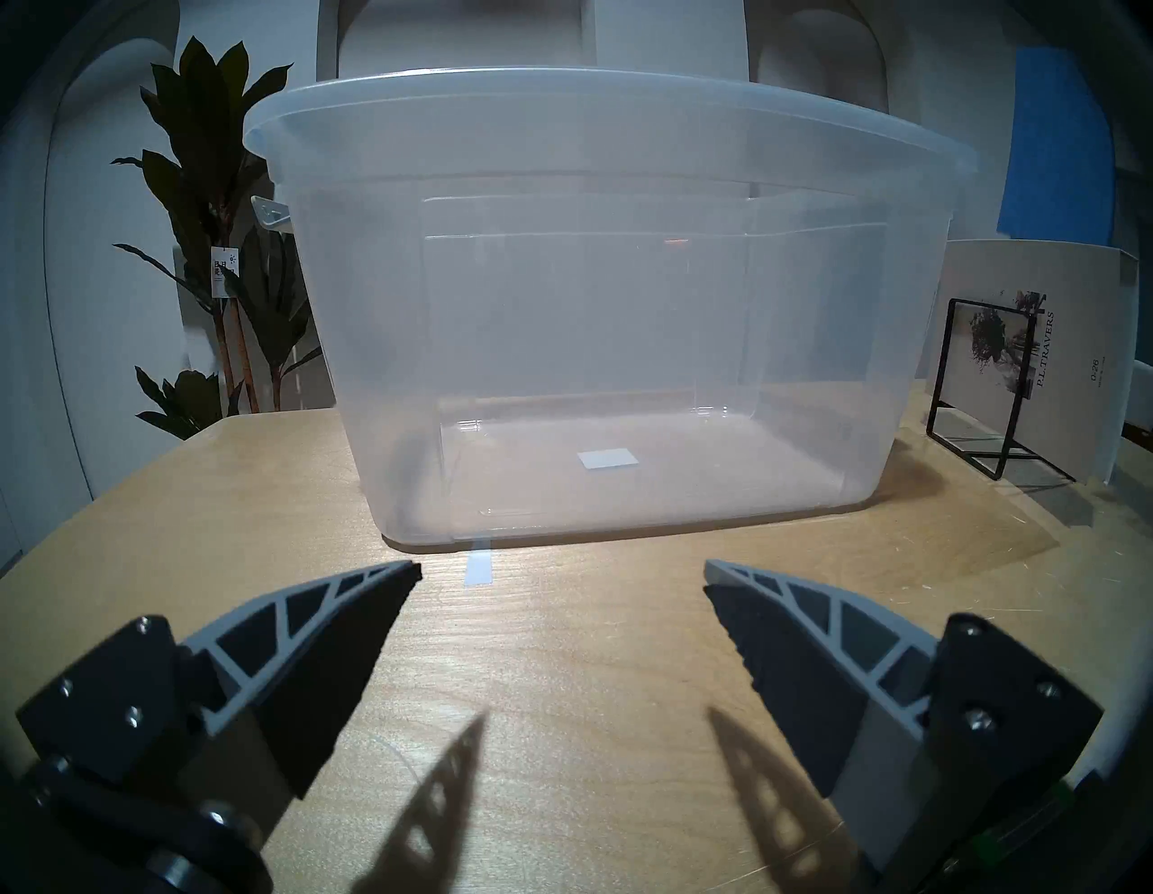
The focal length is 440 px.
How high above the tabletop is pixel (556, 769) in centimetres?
about 0.0 centimeters
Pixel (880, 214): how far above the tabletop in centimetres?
about 18.3 centimeters
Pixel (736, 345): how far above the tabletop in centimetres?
about 11.3 centimeters
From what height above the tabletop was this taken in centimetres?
about 14.9 centimeters
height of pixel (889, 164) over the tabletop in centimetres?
about 20.7 centimeters
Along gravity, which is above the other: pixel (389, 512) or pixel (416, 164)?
pixel (416, 164)
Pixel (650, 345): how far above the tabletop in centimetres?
about 11.5 centimeters
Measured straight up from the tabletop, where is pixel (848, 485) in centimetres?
about 1.9 centimeters
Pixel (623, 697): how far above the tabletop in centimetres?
about 0.0 centimeters
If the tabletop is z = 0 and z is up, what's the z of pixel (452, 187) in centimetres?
about 18.6 centimeters
